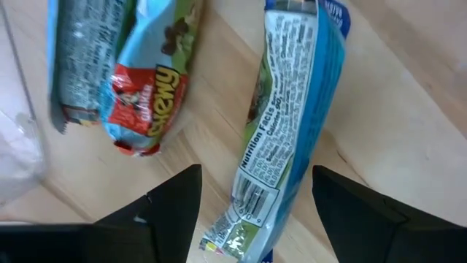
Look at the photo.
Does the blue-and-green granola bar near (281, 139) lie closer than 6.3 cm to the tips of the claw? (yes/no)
Yes.
